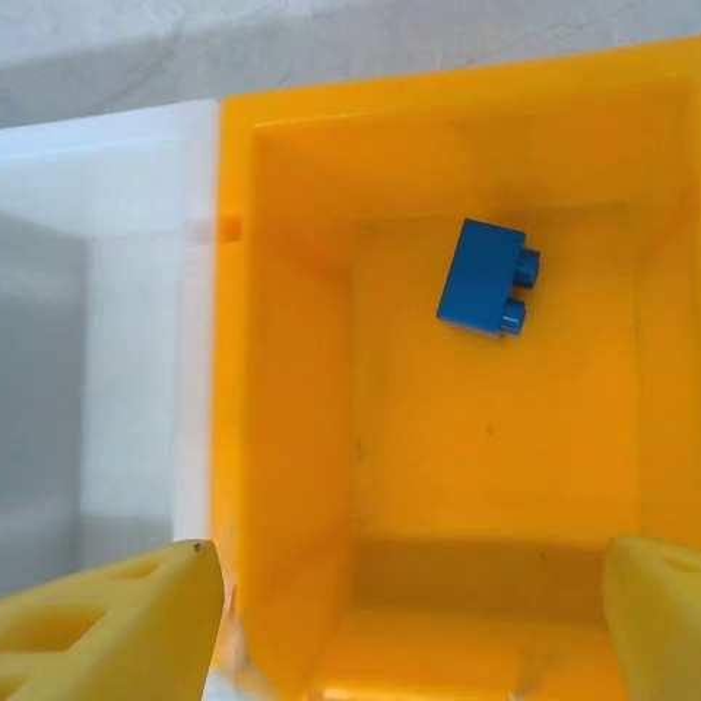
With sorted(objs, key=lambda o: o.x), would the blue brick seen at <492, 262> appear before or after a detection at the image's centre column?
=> after
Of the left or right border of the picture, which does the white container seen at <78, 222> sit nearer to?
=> left
